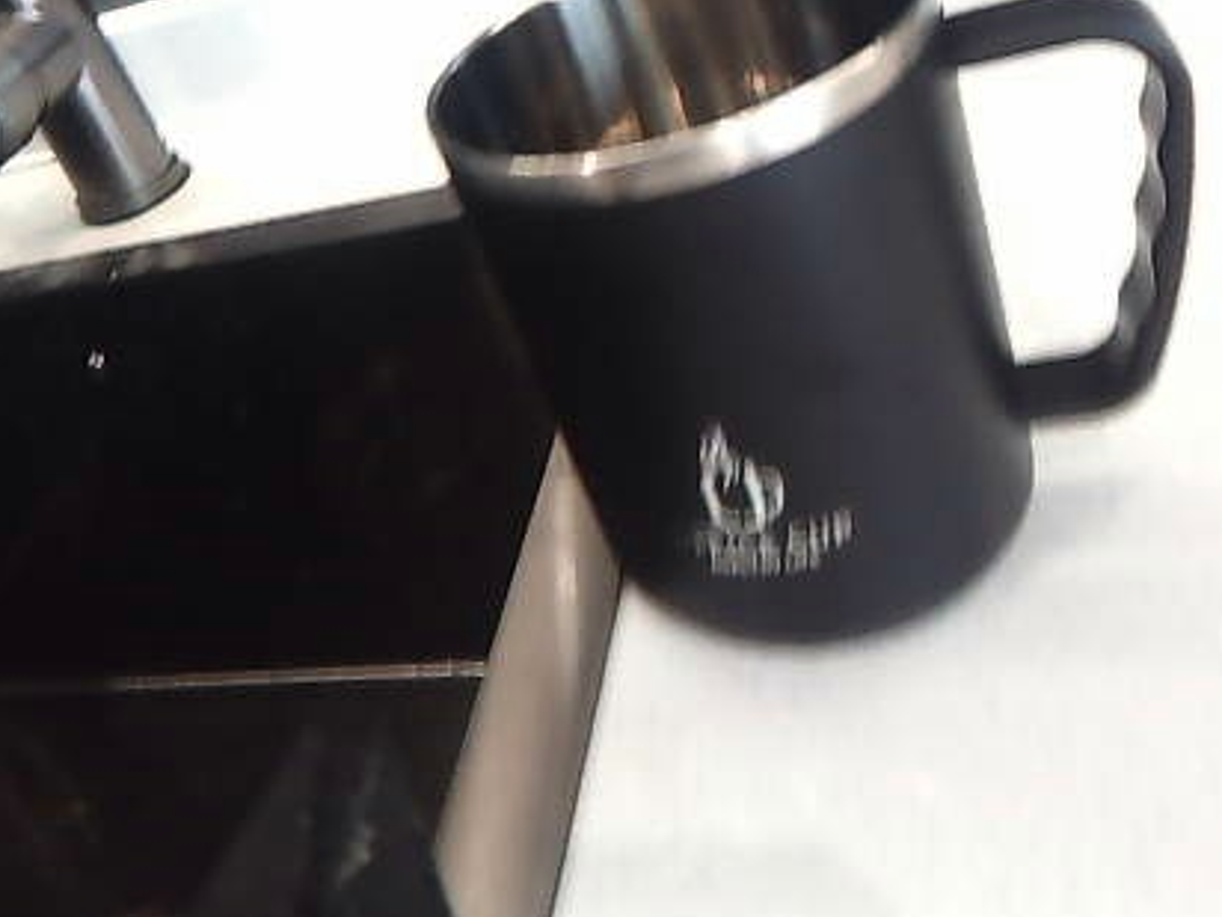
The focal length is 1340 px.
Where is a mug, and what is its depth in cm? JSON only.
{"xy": [772, 307], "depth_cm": 19.9}
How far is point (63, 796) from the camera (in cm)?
56.9
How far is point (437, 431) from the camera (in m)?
0.472
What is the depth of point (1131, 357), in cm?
23.2
